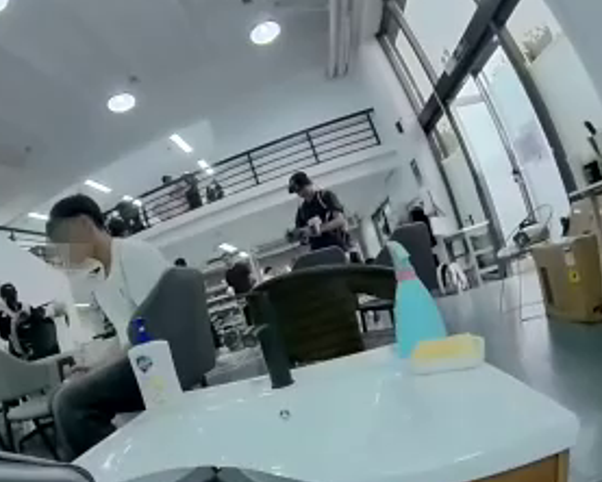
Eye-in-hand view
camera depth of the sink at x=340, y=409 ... 16 inches
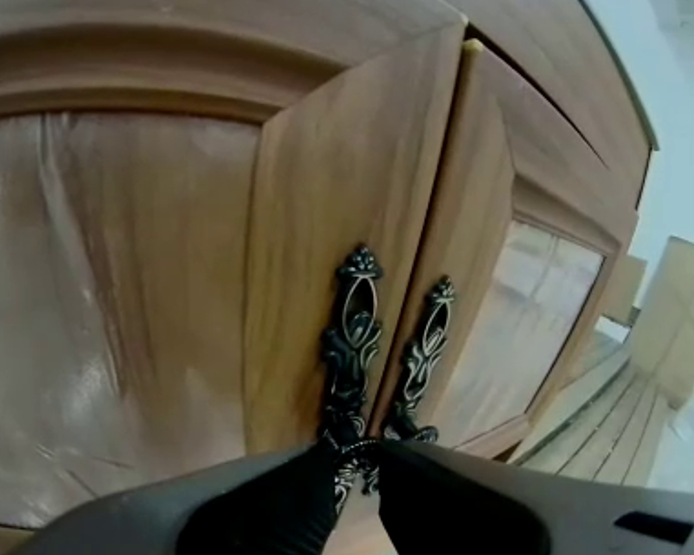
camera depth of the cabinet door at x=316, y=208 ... 3 inches
